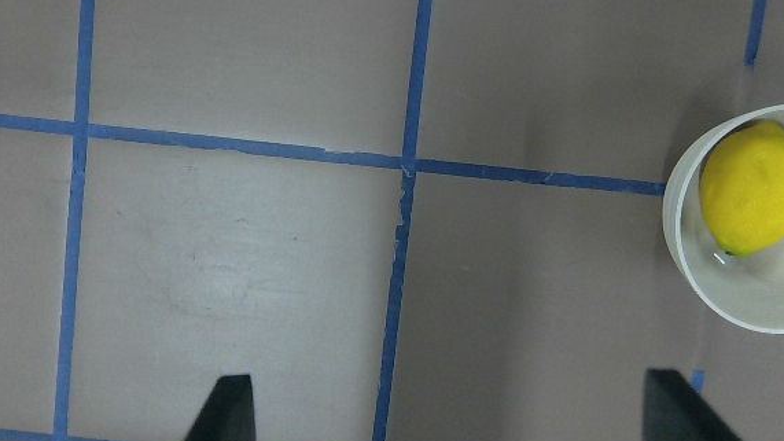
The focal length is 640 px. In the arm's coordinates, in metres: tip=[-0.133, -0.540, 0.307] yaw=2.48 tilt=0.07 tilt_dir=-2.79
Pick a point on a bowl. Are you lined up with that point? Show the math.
Bowl: pixel (728, 302)
Where the gripper would land: (399, 213)
Error right in the picture ~ 0.224 m
Error up in the picture ~ -0.063 m
Picture right, in the arm's axes = (cos(yaw), sin(yaw)) = (cos(2.48), sin(2.48)) = (-0.789, 0.614)
Picture up, in the arm's axes = (-sin(yaw), cos(yaw)) = (-0.614, -0.789)
Move = error right * picture right + error up * picture up = 0.224 * (-0.789, 0.614) + (-0.063) * (-0.614, -0.789) = (-0.138, 0.187) m
Goal = tip + move = (-0.133, -0.540) + (-0.138, 0.187) = (-0.271, -0.353) m
Length of the move = sqrt((-0.138)**2 + 0.187**2) = 0.232 m
Lined up (within 0.02 m)? 0.232 >= 0.02, so no
